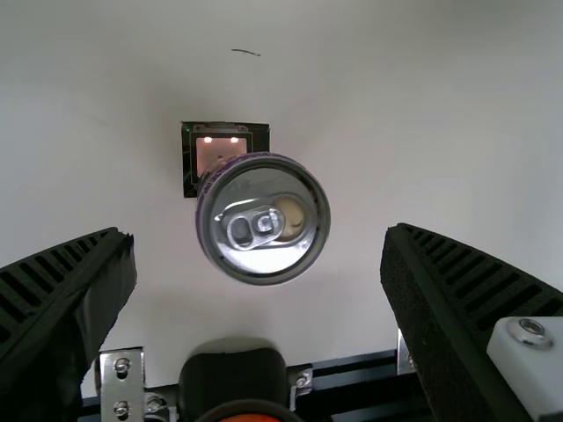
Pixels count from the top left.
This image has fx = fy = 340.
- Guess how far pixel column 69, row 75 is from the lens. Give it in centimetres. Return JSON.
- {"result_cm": 24.8}
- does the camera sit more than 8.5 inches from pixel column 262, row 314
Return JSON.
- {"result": true}
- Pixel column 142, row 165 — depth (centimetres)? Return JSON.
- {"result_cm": 26.8}
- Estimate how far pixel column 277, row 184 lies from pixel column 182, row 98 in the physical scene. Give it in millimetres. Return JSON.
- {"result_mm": 168}
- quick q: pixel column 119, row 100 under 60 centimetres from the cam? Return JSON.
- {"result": true}
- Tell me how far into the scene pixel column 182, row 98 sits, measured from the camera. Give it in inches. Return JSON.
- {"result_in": 10.6}
